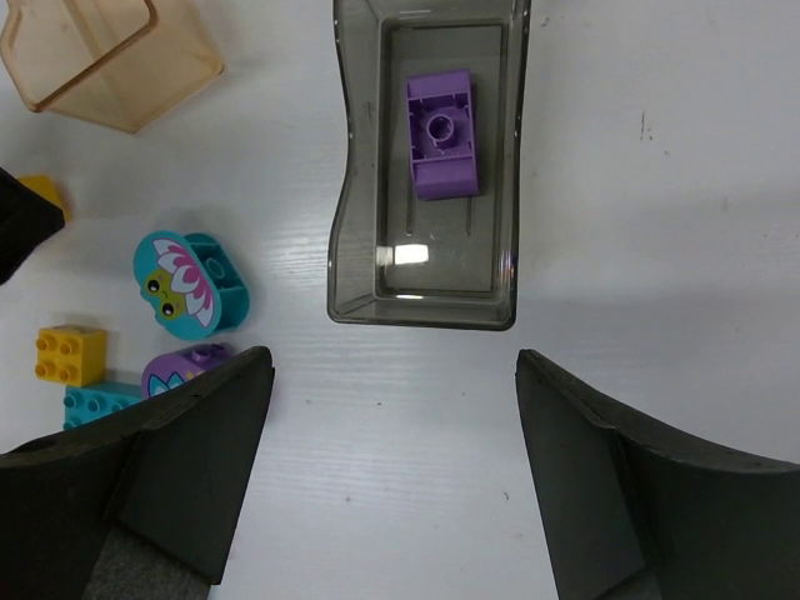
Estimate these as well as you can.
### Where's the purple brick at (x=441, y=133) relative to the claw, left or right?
Right.

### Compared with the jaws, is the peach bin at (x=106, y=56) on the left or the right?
Left.

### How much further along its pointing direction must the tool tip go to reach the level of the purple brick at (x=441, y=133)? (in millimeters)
Roughly 137 millimeters.

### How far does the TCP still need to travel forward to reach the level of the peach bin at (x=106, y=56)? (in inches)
Roughly 5.6 inches.

